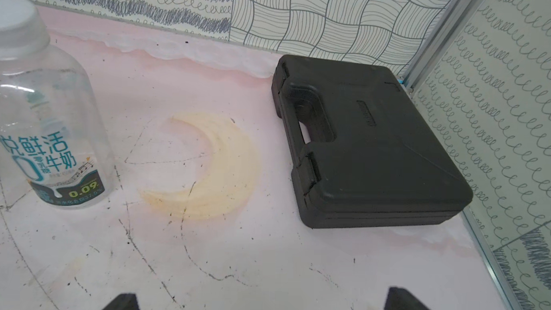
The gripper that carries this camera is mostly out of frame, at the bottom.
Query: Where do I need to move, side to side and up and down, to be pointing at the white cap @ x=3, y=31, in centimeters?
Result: left by 14.5 centimetres / up by 7.7 centimetres
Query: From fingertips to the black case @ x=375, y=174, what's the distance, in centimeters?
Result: 22.1 centimetres
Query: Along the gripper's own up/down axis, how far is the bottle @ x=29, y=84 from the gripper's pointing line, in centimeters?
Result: up by 4.7 centimetres
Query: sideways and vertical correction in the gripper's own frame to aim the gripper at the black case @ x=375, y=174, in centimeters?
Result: right by 11.9 centimetres / down by 5.6 centimetres
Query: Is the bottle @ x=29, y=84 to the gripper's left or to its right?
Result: left
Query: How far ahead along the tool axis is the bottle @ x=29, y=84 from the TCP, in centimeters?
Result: 10.8 centimetres
